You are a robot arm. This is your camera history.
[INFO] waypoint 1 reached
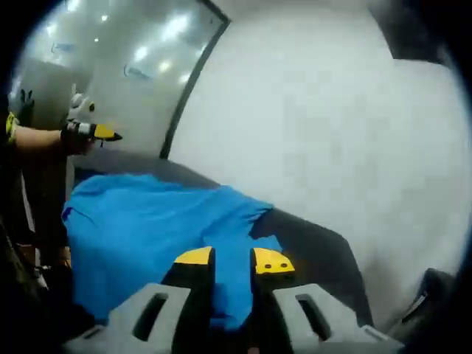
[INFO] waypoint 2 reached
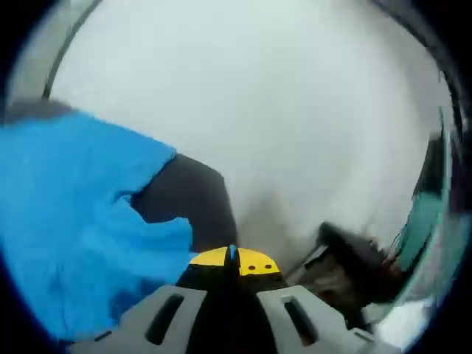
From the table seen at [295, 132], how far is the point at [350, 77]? Approx. 51.8 cm
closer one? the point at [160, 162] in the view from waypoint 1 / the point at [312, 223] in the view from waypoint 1 The point at [312, 223] in the view from waypoint 1
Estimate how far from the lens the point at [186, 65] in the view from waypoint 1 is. Approx. 100.6 cm
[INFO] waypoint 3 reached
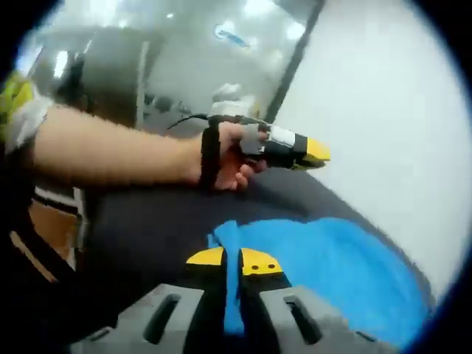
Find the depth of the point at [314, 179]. Approx. 62.9 cm
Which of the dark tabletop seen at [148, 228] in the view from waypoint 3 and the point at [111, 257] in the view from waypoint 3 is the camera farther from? The dark tabletop seen at [148, 228] in the view from waypoint 3
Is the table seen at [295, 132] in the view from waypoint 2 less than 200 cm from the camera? Yep
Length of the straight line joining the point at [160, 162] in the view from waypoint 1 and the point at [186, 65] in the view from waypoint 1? Approx. 83.6 cm
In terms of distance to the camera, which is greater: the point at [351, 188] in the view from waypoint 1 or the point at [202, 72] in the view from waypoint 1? The point at [202, 72] in the view from waypoint 1
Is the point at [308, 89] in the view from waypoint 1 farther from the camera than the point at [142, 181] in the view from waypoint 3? Yep
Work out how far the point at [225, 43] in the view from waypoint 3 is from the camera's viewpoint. Approx. 61.9 cm
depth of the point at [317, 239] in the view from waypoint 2 Approx. 86.8 cm
